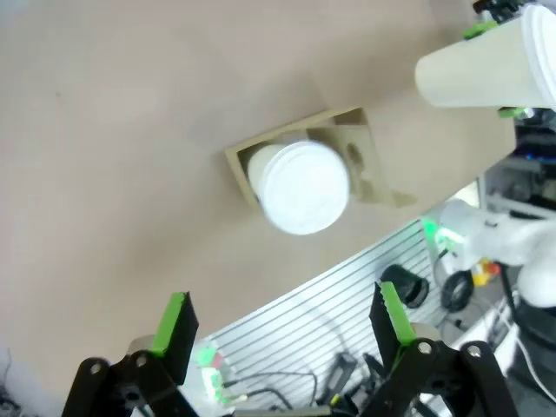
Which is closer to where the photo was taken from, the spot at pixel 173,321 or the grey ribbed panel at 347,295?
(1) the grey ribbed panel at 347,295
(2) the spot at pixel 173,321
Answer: 2
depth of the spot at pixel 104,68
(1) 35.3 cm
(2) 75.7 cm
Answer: 1
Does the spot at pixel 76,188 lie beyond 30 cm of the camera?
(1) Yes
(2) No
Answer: 1
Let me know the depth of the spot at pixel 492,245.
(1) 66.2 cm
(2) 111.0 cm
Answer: 1
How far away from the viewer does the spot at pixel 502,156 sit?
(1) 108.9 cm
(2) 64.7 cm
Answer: 2
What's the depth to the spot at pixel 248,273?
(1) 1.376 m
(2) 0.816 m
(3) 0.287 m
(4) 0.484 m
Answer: 4
